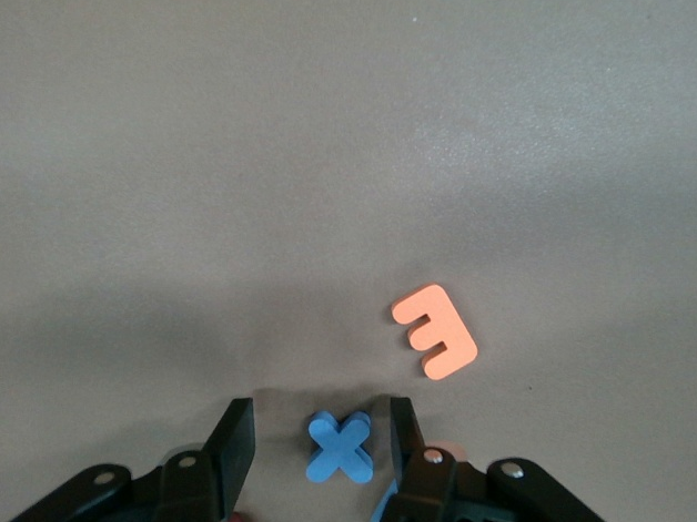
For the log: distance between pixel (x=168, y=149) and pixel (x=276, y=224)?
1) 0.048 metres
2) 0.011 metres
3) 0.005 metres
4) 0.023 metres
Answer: 1
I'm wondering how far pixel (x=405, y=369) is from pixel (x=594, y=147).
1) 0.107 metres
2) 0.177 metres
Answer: 1
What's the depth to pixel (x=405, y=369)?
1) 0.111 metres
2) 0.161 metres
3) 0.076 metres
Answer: 2
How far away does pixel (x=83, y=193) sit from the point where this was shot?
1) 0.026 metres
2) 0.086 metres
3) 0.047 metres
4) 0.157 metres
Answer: 4
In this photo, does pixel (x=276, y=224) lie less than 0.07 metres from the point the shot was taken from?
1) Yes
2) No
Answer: 2
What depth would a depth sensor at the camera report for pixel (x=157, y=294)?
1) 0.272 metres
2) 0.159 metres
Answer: 2
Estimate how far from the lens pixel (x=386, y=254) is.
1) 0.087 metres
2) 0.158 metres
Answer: 2
